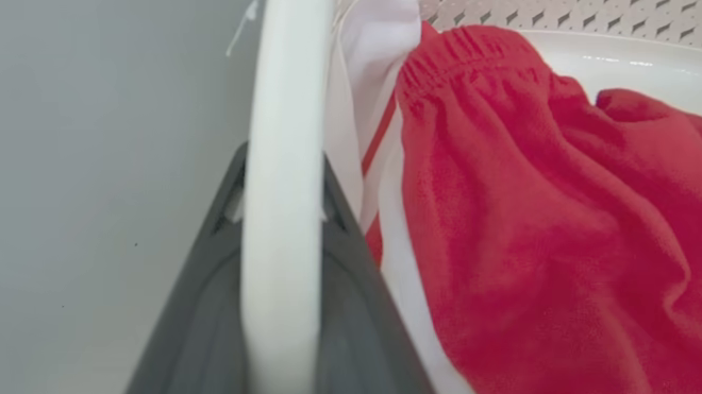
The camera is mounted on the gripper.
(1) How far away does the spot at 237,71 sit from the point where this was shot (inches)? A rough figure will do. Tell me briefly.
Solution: The camera is separated from the spot at 237,71 by 9 in.
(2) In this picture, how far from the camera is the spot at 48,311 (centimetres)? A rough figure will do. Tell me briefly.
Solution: From the viewpoint of this photo, the spot at 48,311 is 20 cm away.
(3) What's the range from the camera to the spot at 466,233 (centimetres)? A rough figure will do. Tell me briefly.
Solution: Looking through the camera, the spot at 466,233 is about 14 cm away.
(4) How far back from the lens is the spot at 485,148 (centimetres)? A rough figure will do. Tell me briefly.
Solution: The z-distance from the camera to the spot at 485,148 is 15 cm.
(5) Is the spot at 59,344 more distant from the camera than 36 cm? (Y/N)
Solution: N
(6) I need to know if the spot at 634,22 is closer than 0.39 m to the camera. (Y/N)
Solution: Y
